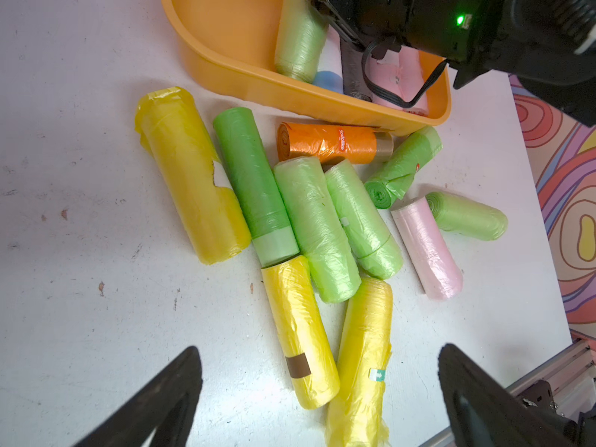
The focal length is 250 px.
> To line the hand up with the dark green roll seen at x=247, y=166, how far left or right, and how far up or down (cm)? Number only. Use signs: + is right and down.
(-6.7, -2.3)
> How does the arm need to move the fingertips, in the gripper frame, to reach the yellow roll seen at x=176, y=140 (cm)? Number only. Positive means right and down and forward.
(-11.8, -4.9, +15.1)
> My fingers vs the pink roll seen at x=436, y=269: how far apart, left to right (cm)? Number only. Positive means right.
+15.5
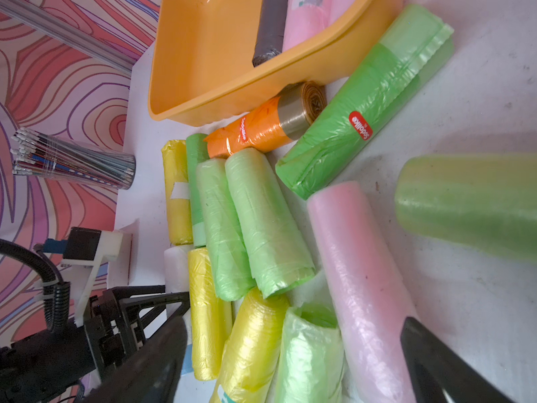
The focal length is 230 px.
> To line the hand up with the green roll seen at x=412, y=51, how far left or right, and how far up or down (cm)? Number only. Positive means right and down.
(+7.6, -10.4)
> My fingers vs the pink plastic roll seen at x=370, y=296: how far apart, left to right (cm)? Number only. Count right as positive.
+4.8
